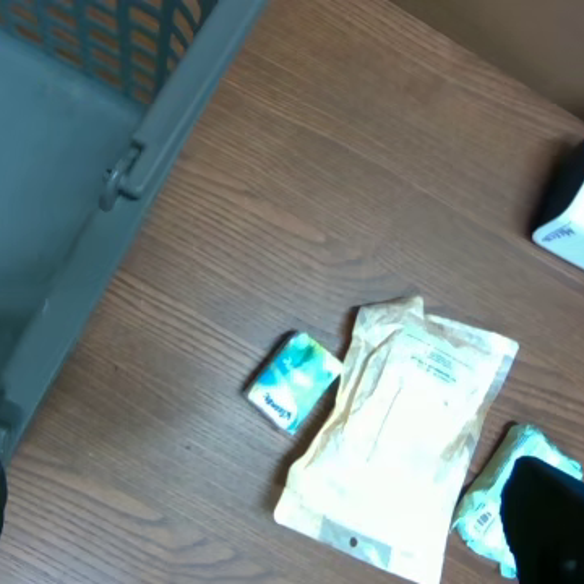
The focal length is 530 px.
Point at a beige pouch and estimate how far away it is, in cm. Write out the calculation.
Location: (377, 477)
Edges: (336, 405), (467, 462)
Apparent size = √((467 - 336)² + (462 - 405)²) = 143 px
Physical size ≈ 12.4 cm
Distance from the camera = focal length × physical size / apparent size = 530 × 12.4 / 143 = 46.0 cm
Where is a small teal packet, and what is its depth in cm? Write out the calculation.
Location: (300, 372)
Edges: (267, 415), (320, 346)
Apparent size = √((320 - 267)² + (415 - 346)²) = 87 px
Physical size ≈ 7.3 cm
Distance from the camera = focal length × physical size / apparent size = 530 × 7.3 / 87 = 44.5 cm
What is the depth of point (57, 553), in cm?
42.4
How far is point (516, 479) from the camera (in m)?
0.092
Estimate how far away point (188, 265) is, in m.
0.469
